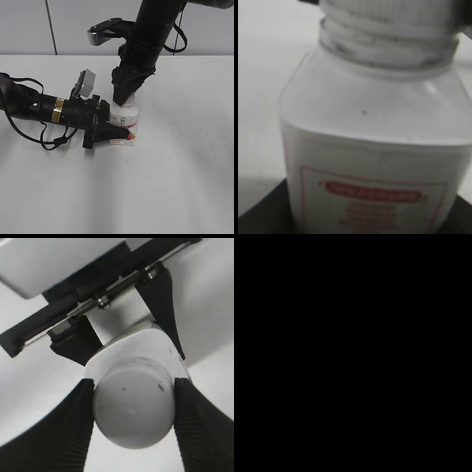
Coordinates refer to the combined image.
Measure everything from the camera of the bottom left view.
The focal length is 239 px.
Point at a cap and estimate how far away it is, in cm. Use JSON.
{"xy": [133, 406], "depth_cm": 10.3}
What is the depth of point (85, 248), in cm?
8.3
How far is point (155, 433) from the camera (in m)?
0.104
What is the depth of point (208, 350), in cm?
21.7
